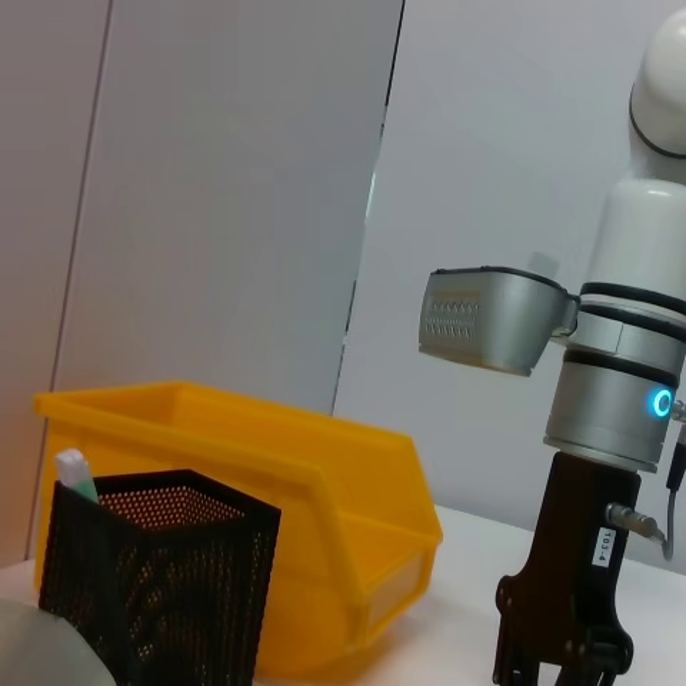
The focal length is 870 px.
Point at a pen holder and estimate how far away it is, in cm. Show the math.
Location: (157, 572)
Edge pixels: (44, 562), (266, 592)
Apparent size = √((266 - 44)² + (592 - 562)²) = 224 px
Physical size ≈ 9.7 cm
Depth = focal length × physical size / apparent size = 870 × 9.7 / 224 = 37.7 cm
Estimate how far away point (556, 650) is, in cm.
42.2
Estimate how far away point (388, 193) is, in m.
0.93
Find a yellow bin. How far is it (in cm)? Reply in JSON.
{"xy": [360, 532], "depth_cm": 57.9}
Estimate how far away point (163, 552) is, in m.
0.35
